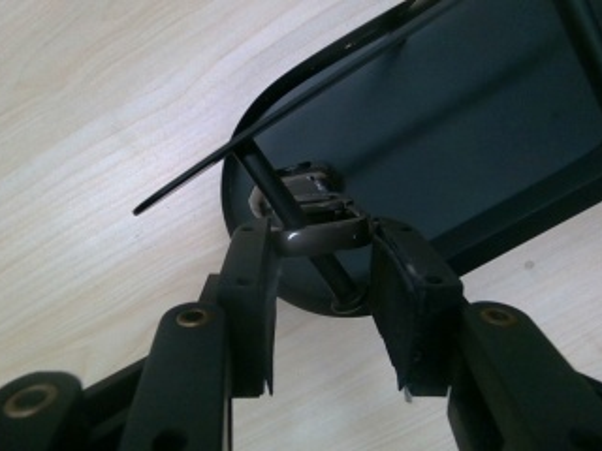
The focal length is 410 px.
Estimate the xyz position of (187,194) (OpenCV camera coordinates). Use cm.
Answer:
(-7.4, -2.0, 26.1)

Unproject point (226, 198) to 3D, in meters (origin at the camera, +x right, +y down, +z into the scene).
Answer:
(-0.047, -0.017, 0.254)

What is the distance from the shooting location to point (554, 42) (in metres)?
0.248

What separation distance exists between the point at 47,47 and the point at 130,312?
176 mm

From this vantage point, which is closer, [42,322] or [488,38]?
[488,38]

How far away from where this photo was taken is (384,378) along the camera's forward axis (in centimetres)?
28.8

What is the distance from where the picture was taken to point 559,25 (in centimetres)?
24.6

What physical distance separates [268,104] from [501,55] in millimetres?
143

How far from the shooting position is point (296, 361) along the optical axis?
0.933 feet

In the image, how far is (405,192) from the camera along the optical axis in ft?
0.866

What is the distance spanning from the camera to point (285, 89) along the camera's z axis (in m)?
0.247

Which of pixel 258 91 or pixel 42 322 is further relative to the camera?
pixel 42 322

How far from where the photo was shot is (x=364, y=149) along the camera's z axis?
25.8cm

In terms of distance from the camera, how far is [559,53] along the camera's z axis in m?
0.250

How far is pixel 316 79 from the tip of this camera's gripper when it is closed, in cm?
16.5

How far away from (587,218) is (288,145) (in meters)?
0.200

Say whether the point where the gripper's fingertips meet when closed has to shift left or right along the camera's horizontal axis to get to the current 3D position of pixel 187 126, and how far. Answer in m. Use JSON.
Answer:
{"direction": "left", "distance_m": 0.077}

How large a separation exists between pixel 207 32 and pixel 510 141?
0.652 feet

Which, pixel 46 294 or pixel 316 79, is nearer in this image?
pixel 316 79

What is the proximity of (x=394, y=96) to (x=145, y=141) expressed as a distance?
15.7 centimetres

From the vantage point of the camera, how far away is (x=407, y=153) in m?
0.259

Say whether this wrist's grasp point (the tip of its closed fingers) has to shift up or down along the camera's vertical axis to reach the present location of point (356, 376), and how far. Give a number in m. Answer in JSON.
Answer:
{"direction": "down", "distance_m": 0.099}

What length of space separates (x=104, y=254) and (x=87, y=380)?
9.5 centimetres

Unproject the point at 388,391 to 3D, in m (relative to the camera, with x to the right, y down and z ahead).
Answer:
(0.061, 0.118, 0.290)

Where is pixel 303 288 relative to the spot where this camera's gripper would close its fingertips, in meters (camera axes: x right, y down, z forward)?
(-0.003, 0.034, 0.156)
